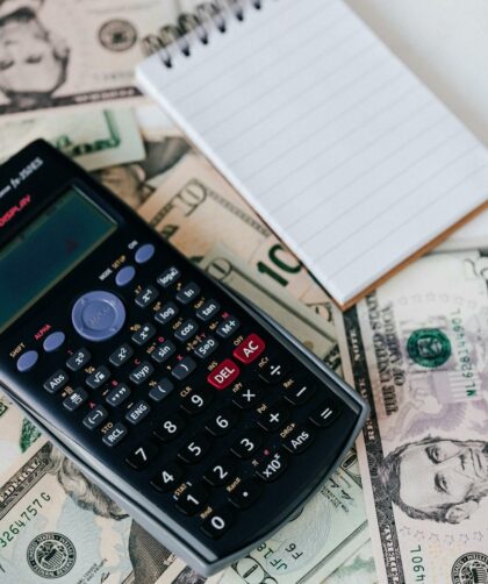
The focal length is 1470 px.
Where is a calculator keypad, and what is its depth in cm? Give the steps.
Position in the image: (186, 414)
Endpoints: (116, 337), (284, 475)
Span in pixels = sqrt((284 - 116)^2 + (475 - 337)^2) = 217 px
Real span: about 7.8 cm
Distance = focal length * real span / span in pixels = 1470 * 7.8 / 217 = 52.8 cm
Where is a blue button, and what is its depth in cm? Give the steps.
Position in the image: (98, 315)
Endpoints: (72, 321), (124, 310)
Span in pixels = sqrt((124 - 72)^2 + (321 - 310)^2) = 53 px
Real span: about 2.0 cm
Distance = focal length * real span / span in pixels = 1470 * 2.0 / 53 = 55.5 cm
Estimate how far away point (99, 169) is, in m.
0.606
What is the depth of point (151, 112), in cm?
61.4
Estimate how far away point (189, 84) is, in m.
0.605
